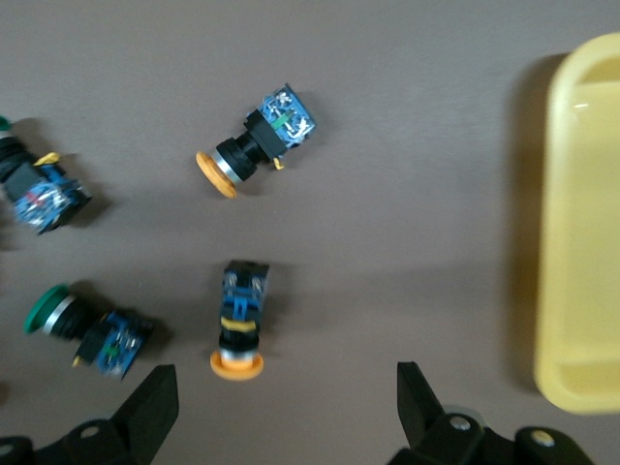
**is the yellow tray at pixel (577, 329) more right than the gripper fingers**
Yes

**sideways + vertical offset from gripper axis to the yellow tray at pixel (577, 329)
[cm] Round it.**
Right 22cm, then down 3cm

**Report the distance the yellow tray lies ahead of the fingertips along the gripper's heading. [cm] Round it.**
13cm

